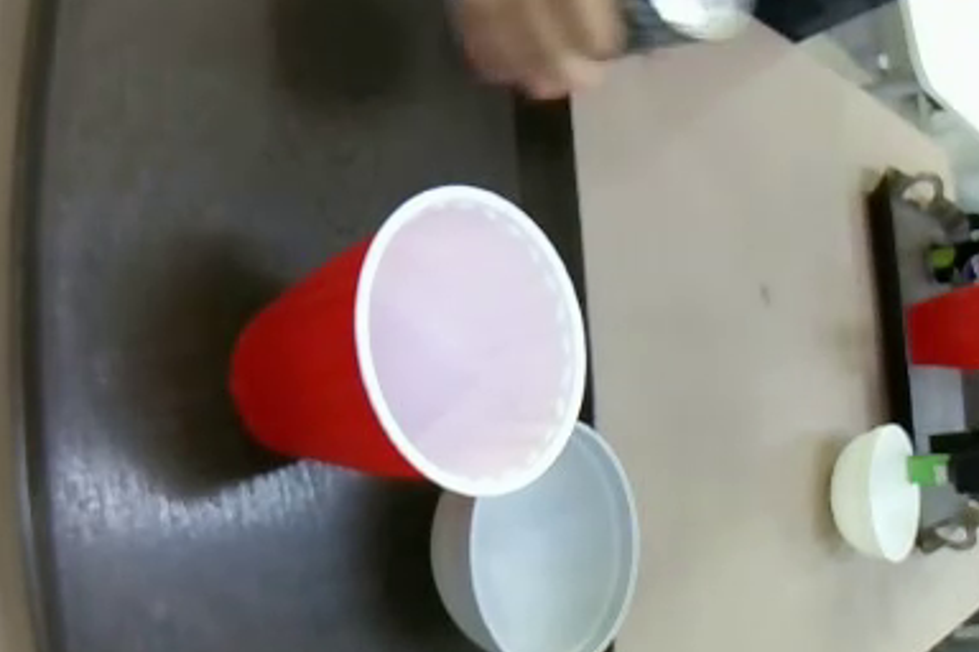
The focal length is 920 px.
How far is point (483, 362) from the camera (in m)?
0.336
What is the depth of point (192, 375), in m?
0.333
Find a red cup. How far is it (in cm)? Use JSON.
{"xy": [427, 357], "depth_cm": 34.6}
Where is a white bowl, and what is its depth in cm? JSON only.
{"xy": [873, 492], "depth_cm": 74.5}
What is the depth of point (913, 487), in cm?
80.7
